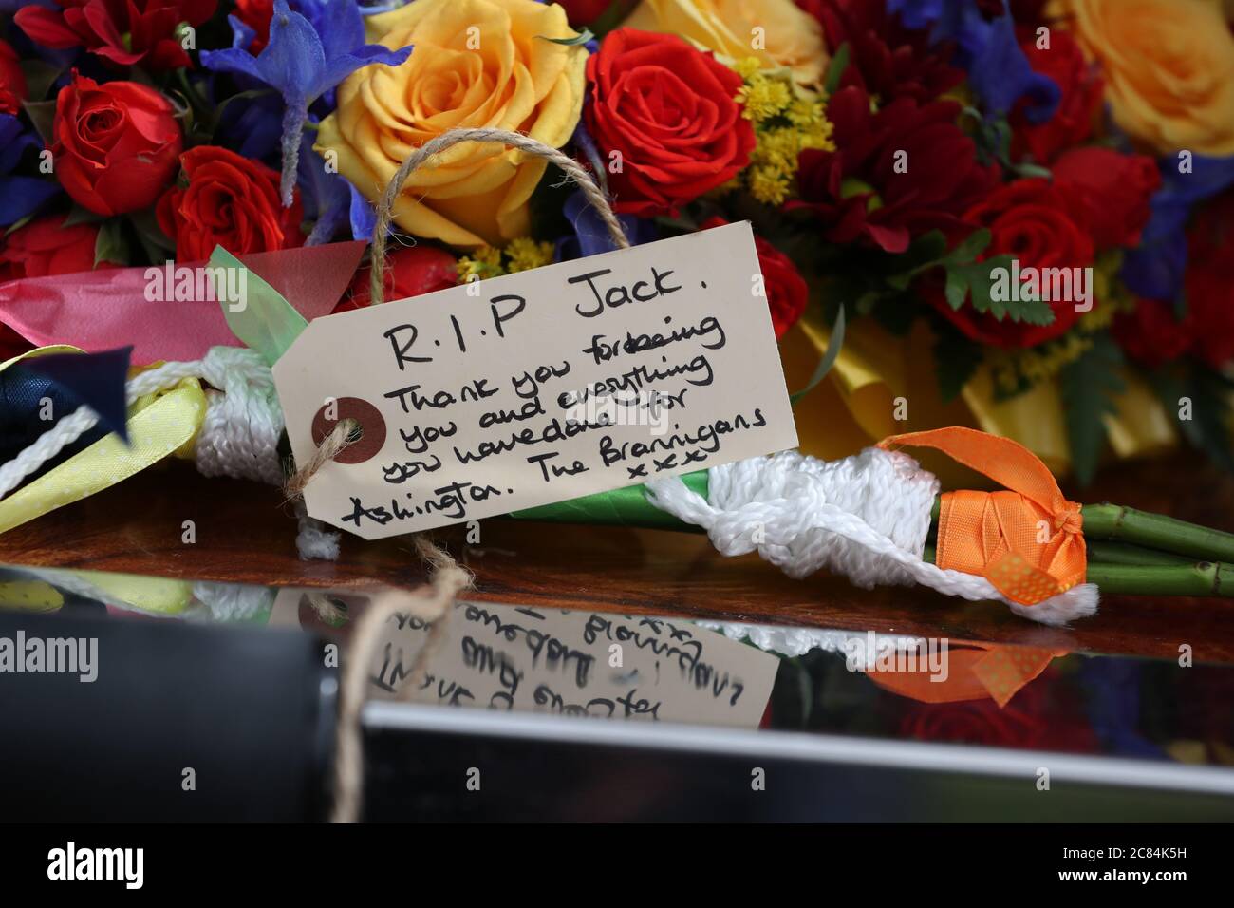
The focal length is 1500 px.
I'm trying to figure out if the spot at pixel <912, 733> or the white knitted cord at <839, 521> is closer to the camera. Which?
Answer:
The spot at pixel <912, 733>
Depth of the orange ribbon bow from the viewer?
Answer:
~35.1 centimetres
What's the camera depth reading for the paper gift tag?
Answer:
~35.1 centimetres
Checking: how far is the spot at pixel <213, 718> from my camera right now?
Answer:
~28.0 centimetres
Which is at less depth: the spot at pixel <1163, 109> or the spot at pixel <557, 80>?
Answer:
The spot at pixel <557, 80>
